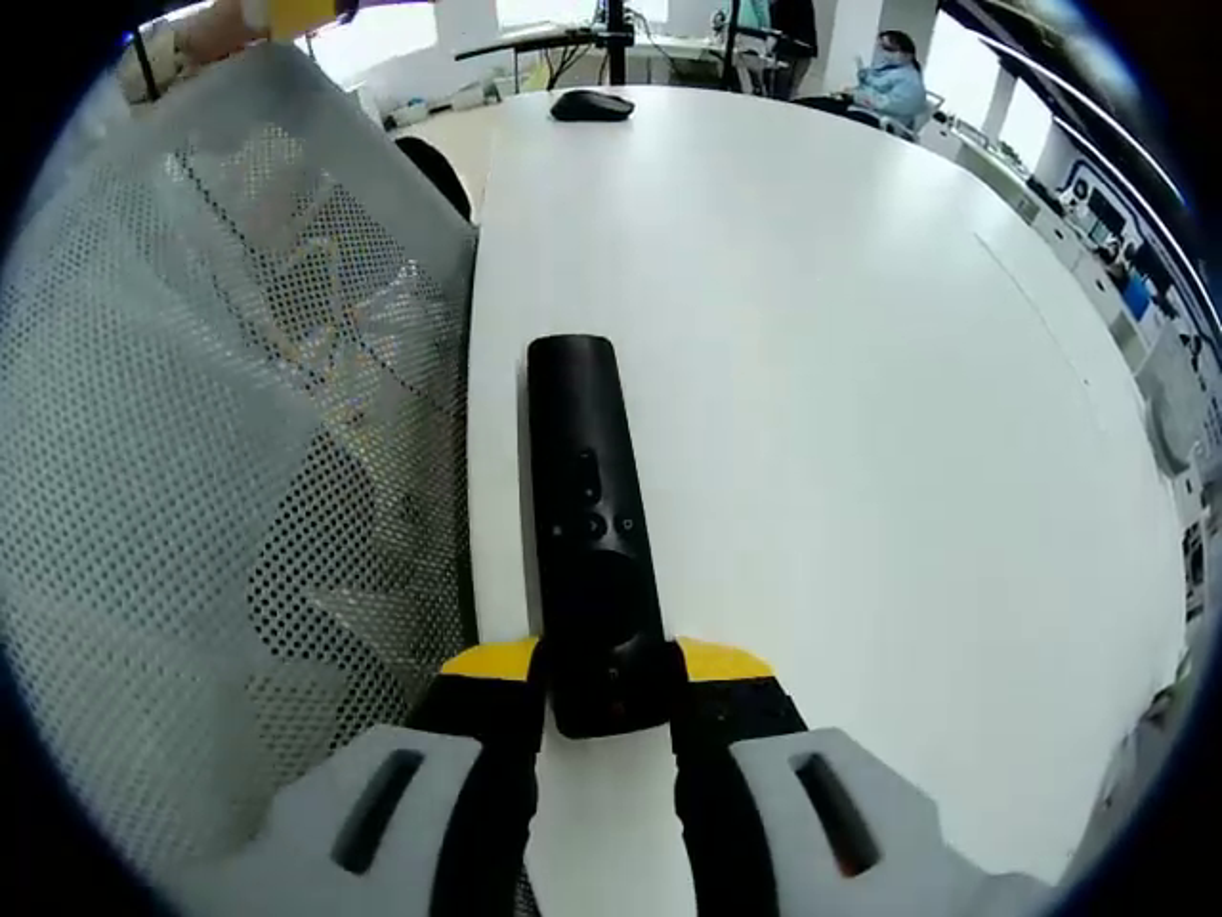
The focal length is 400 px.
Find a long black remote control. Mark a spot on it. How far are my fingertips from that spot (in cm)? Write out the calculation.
Where the fingertips would meet: at (641, 622), depth ~ 12.8 cm
Long black remote control: at (608, 658), depth ~ 11.2 cm
Forward = object depth - fingertip depth = 11.2 - 12.8 = -1.6 cm
Right of the fingertips ~ -1.1 cm
Down from the fingertips ~ 0.5 cm
Total distance = sqrt(forward**2 + right**2 + down**2) = sqrt((-1.6)**2 + (-1.1)**2 + 0.5**2) = 2.0 cm
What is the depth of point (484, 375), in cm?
17.8
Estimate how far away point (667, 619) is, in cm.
13.1
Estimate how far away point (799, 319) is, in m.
0.194
